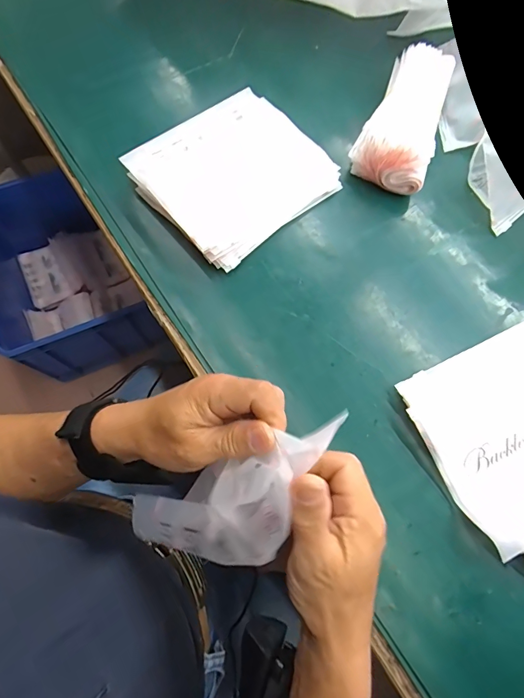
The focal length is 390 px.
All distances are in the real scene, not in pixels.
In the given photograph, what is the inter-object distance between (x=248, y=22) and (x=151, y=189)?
0.331 m

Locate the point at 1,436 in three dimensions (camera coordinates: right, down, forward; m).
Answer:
(-0.214, 0.072, 0.321)

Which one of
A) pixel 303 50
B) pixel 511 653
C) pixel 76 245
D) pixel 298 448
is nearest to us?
pixel 298 448

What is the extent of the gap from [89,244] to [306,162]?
94.2 centimetres

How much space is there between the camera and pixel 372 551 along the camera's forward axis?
251mm

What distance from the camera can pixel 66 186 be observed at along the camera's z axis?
1041mm

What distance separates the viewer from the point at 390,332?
41.5cm

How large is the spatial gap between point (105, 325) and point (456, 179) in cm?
77.8

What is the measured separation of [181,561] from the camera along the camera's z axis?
16.14 inches

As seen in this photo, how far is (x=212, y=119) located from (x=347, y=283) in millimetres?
257

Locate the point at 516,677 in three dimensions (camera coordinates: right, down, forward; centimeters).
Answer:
(20.9, 27.1, 32.2)

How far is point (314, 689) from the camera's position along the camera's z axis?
24.7 centimetres

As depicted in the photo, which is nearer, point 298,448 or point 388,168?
point 298,448

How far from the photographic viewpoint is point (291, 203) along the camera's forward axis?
18.21 inches

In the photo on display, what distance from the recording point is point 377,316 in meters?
0.418

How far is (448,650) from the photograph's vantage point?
32.6cm

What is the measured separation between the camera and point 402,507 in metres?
0.360

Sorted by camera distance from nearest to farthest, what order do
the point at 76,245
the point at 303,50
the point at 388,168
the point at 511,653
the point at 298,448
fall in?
the point at 298,448
the point at 511,653
the point at 388,168
the point at 303,50
the point at 76,245

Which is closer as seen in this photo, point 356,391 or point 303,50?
point 356,391

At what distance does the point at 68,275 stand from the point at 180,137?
900mm

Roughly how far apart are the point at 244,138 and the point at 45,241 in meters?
0.968

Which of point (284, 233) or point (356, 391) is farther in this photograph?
point (284, 233)

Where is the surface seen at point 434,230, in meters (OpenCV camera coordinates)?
(0.203, -0.139, 0.460)
